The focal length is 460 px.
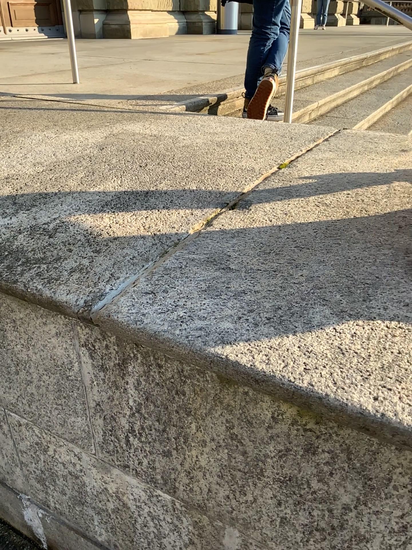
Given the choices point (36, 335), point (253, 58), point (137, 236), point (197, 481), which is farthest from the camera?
point (253, 58)

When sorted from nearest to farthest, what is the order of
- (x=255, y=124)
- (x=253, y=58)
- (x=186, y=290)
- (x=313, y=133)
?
1. (x=186, y=290)
2. (x=313, y=133)
3. (x=255, y=124)
4. (x=253, y=58)

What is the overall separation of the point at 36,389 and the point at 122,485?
0.32 meters

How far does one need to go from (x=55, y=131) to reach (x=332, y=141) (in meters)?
0.98

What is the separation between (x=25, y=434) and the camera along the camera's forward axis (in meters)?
1.27

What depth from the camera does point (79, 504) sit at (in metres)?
1.31

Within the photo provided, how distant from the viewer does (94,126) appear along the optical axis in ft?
5.62

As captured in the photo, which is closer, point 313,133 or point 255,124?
point 313,133

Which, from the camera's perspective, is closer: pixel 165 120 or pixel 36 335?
pixel 36 335

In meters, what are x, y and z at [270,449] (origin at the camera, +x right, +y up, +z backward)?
(0.11, -0.31, -0.80)

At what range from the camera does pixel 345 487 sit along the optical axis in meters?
0.75

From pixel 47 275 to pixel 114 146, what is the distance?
2.57 ft

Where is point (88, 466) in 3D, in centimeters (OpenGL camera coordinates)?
(-30, -51, -117)

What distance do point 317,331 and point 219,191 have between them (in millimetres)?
547

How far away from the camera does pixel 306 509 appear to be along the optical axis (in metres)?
0.82

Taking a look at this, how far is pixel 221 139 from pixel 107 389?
94cm

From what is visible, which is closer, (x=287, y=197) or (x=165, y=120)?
(x=287, y=197)

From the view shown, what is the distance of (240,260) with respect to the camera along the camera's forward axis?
2.64 ft

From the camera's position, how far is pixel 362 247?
2.75 feet

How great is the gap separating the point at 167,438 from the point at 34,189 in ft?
2.21

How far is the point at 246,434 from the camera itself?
0.81m

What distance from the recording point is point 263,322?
0.65m

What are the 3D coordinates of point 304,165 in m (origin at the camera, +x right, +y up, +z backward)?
(0.28, 0.29, -1.27)
